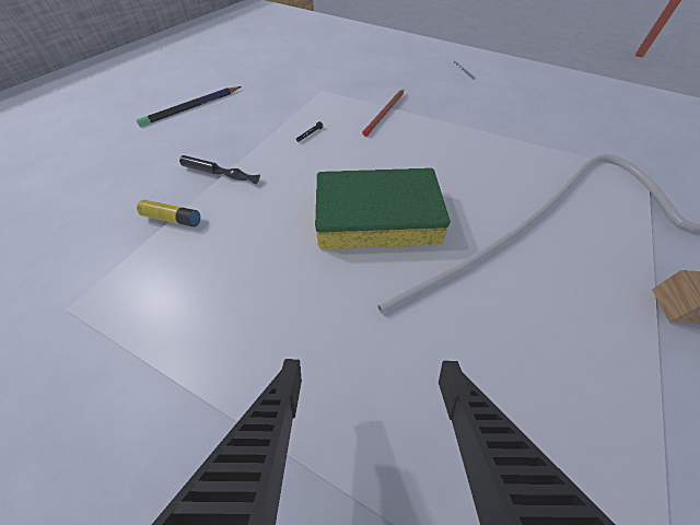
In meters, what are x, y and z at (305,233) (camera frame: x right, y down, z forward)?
(-0.037, -0.024, 0.255)

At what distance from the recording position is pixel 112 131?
349mm

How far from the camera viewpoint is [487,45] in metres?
2.056

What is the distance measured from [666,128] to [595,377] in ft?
1.104

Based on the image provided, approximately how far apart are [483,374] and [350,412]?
0.084 metres

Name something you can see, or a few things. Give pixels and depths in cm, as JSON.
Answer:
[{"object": "pencil", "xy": [382, 114], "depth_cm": 35.0}, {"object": "battery", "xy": [168, 212], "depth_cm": 25.3}, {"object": "bolt", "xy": [310, 131], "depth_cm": 33.3}, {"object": "sponge", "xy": [380, 208], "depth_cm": 23.4}, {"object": "cube", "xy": [680, 296], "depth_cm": 20.0}]

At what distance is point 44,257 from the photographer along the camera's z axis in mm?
246

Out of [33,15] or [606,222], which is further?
[33,15]

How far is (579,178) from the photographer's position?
0.292 meters

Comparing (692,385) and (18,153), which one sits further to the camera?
(18,153)

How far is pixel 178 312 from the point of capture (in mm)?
214

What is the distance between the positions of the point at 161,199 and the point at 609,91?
538 millimetres

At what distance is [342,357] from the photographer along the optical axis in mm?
195

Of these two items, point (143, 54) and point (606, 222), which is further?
point (143, 54)

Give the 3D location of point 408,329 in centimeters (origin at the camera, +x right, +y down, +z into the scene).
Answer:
(3.9, 4.5, 20.5)

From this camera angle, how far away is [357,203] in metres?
0.237

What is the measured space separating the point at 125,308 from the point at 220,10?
639 millimetres

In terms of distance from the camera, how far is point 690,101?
0.377 metres
